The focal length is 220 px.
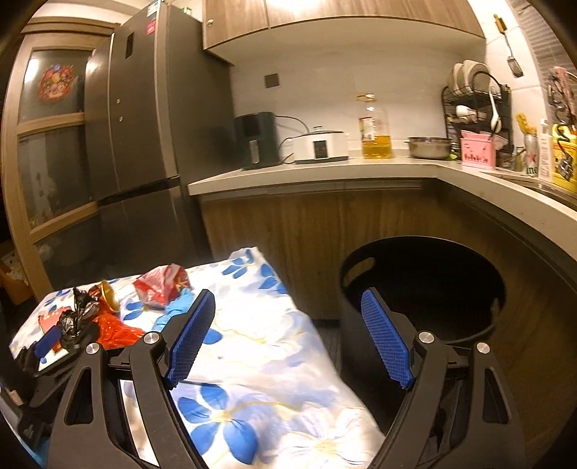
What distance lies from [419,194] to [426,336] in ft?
2.567

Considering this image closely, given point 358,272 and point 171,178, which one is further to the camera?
point 171,178

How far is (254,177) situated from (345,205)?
35.0 centimetres

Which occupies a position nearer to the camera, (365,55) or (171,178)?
(171,178)

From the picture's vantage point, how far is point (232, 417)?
16.0 cm

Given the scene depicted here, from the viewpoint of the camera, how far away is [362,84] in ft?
3.373

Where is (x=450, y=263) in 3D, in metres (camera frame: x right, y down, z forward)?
(0.259, 0.044, 0.282)

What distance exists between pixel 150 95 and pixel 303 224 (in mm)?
834

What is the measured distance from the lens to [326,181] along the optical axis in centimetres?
76.9

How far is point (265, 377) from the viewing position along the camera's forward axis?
0.210 meters

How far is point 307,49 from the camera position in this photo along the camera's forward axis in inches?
39.27

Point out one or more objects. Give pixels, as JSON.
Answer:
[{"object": "can", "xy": [530, 159]}]

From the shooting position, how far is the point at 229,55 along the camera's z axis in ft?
3.117

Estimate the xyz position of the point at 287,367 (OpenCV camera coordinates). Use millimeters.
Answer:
(0, 147, 220)

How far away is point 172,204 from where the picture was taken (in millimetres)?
803

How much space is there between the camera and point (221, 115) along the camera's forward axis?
1114 millimetres

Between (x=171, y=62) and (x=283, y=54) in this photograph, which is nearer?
(x=171, y=62)

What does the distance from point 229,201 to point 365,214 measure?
537mm
